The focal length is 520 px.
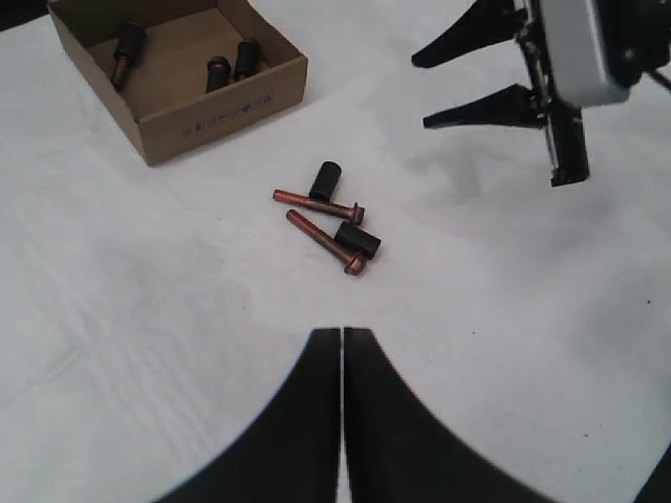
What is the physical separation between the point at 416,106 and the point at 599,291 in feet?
0.748

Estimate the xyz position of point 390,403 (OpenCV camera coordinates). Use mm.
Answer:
(9, 28, 83)

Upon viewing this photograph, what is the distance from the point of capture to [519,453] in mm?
347

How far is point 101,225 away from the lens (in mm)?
381

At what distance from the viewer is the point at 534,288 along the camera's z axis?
41.4 cm

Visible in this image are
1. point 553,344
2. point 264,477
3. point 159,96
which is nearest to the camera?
point 264,477

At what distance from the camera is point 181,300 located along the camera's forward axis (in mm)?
363

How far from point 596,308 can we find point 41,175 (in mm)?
440

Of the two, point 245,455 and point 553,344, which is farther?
point 553,344

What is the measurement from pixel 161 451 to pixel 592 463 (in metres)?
0.281

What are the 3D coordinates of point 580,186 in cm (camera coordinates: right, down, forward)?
(22.3, -3.9, 47.7)

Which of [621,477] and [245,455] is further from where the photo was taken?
[621,477]

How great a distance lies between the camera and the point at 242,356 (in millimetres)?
350

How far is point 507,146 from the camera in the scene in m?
0.487

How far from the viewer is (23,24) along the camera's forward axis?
46.6 cm

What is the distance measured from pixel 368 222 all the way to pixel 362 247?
1.46 inches

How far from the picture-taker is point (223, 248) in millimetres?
388

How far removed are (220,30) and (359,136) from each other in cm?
17.1

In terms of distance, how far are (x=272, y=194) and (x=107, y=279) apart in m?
0.137

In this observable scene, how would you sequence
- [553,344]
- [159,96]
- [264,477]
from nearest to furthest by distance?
[264,477], [553,344], [159,96]

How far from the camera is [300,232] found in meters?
0.406

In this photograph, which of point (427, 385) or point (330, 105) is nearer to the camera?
point (427, 385)

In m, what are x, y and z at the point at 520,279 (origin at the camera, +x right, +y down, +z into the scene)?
(0.147, 0.040, 0.416)
